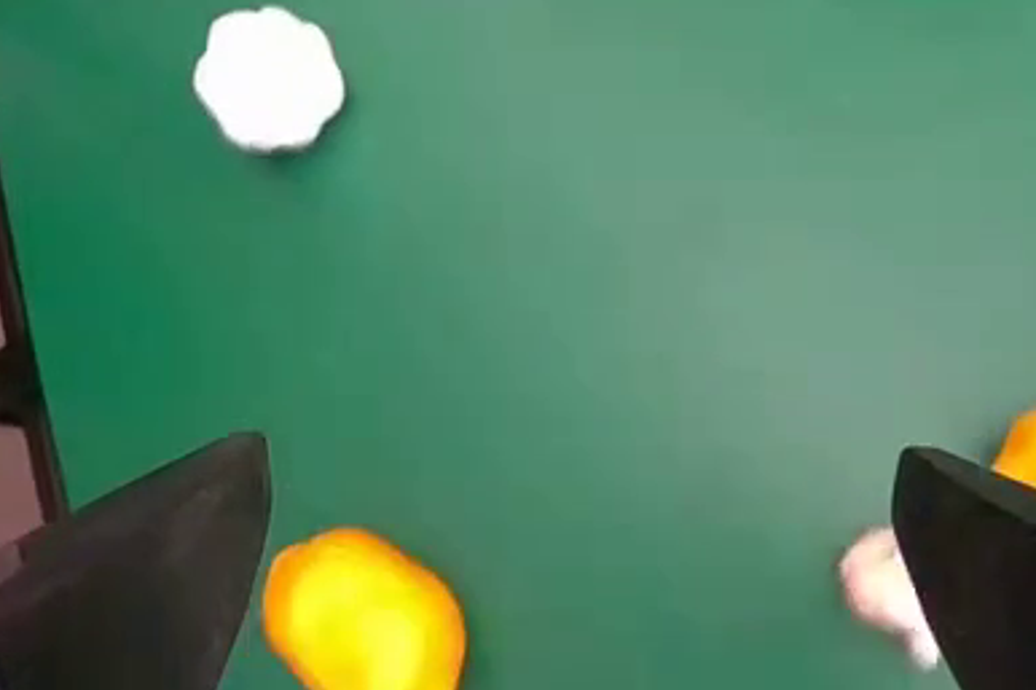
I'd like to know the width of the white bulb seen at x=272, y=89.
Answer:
approximately 2.3 inches
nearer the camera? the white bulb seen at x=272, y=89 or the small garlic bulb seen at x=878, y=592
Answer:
the small garlic bulb
